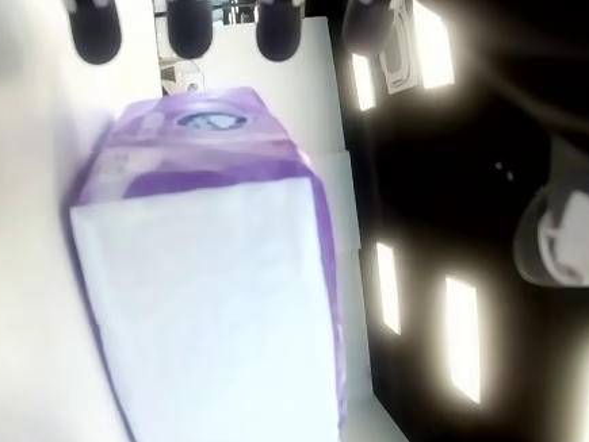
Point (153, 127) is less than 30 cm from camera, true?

Yep.

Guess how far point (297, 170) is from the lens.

13.4 cm.

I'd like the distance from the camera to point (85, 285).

13.9 cm.

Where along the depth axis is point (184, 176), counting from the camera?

13.3 cm.

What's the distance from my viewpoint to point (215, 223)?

13.1 cm.

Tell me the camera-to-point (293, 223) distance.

13.5 cm.

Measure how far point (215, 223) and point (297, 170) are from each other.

2.3 cm.

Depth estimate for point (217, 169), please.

13.5 cm.

